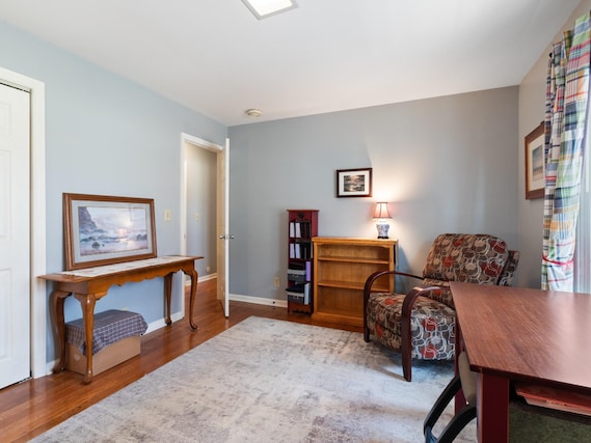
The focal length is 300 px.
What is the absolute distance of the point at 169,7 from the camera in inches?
70.9

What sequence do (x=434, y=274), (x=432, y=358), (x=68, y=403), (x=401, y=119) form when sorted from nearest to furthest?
(x=68, y=403) < (x=432, y=358) < (x=434, y=274) < (x=401, y=119)

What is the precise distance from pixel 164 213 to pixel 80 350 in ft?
4.90

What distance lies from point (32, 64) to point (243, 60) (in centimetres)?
150

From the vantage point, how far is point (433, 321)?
2.22m

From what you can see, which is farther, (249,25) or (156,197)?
(156,197)

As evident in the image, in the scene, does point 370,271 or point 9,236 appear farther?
point 370,271

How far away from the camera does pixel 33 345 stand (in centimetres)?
205

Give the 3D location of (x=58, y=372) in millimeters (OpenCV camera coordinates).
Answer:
(-1750, 1119, 2142)

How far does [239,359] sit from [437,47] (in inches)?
111

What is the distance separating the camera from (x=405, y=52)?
234 centimetres

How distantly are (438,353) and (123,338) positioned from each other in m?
2.37

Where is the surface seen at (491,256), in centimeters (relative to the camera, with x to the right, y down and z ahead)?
(154, 28, 245)

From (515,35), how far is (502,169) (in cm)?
129

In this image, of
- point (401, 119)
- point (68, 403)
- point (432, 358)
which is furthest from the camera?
point (401, 119)

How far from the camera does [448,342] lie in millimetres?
2213

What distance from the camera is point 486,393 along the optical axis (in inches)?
30.0

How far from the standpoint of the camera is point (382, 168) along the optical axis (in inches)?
137

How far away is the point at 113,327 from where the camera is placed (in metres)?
2.22

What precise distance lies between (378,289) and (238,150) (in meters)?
2.59

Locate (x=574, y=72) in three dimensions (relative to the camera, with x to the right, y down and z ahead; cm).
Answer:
(146, -79, 166)

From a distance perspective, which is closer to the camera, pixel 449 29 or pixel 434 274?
pixel 449 29

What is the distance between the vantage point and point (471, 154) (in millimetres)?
3154
